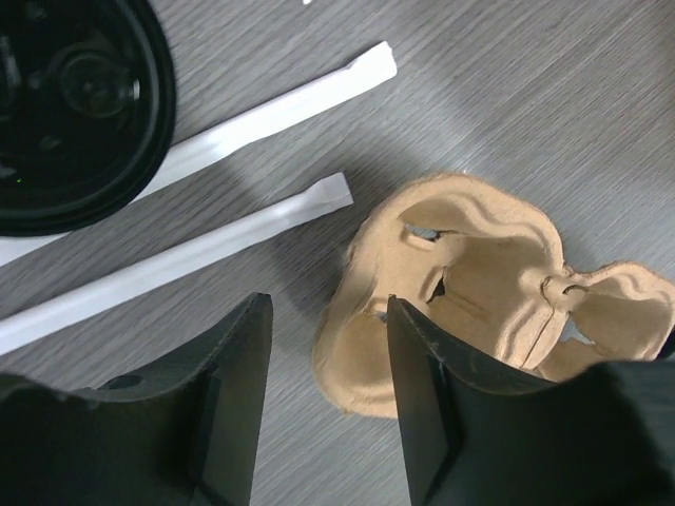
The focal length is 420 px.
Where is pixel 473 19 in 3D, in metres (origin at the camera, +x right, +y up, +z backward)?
(0.057, 0.100, -0.173)

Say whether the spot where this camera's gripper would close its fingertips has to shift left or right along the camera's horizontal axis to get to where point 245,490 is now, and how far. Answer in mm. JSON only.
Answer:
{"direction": "left", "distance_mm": 21}

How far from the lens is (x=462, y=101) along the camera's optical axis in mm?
185

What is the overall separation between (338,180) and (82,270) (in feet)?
0.342

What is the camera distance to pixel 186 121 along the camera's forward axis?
0.486 ft

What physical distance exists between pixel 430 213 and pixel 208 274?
0.094 m

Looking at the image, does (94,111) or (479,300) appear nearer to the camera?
(94,111)

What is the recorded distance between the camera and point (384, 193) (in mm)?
187

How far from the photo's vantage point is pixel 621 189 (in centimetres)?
24.2

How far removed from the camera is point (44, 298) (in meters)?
0.152

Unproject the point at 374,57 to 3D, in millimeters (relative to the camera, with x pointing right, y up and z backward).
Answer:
(14, 78, -161)

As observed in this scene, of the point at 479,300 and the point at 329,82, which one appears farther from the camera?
the point at 479,300

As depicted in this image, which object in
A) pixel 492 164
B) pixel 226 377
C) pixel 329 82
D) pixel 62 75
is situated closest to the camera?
pixel 226 377

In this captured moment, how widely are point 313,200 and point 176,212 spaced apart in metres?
0.054

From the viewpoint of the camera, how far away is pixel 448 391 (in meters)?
0.073

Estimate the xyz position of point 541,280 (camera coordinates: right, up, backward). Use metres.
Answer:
(0.093, -0.012, -0.189)

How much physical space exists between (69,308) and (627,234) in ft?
0.994

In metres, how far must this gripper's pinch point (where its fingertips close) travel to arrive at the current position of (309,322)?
0.051

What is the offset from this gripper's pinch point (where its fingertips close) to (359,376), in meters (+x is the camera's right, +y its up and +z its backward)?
(0.012, -0.031, -0.020)

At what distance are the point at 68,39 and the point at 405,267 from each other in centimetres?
15.6

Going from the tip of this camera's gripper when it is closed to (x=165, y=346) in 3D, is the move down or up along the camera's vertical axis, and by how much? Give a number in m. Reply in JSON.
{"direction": "down", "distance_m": 0.021}

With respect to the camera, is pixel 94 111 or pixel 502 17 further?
pixel 502 17

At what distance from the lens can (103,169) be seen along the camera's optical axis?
0.432 feet

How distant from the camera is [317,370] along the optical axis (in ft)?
0.503

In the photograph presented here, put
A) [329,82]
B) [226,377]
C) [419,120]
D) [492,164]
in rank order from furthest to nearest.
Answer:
1. [492,164]
2. [419,120]
3. [329,82]
4. [226,377]

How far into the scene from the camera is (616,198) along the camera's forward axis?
9.58 inches

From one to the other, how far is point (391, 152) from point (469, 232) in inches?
1.90
